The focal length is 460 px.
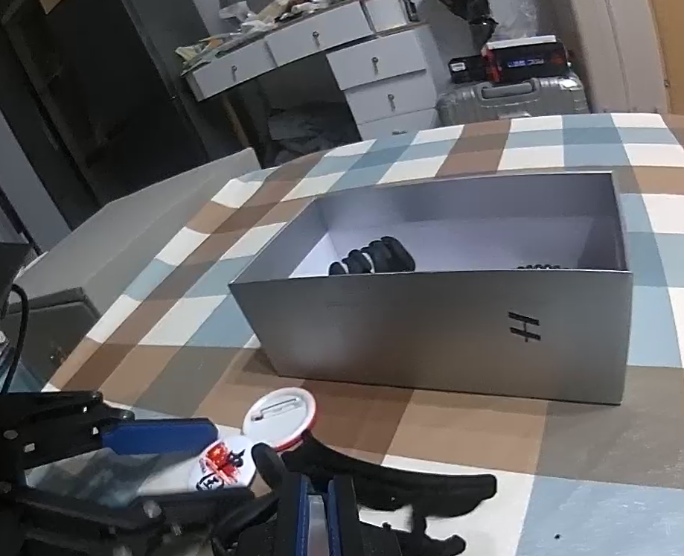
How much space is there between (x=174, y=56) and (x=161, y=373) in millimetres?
1991

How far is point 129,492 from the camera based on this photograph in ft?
0.695

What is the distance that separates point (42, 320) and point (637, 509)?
64.5 centimetres

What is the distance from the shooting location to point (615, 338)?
0.483 feet

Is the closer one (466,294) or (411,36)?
(466,294)

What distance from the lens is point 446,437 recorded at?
18.2 cm

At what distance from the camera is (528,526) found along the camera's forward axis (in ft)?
0.439

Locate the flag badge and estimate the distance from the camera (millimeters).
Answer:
(225, 465), 199 millimeters

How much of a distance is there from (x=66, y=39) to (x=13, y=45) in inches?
21.83

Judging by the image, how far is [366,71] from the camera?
1.582 meters

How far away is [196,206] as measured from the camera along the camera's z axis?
22.36 inches

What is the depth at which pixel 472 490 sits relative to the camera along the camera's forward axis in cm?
15.0

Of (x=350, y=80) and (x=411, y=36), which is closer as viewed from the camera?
(x=411, y=36)

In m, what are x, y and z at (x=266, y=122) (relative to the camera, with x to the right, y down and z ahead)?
(-0.342, -0.750, 2.078)

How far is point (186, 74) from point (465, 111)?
1.201m

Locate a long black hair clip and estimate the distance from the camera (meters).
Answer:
(403,487), 0.158 meters

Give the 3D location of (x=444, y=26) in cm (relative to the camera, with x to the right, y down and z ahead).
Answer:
(44.0, -110.1, 173.0)

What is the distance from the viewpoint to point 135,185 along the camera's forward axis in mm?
2220

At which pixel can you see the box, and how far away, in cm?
(444, 339), 18.6 cm
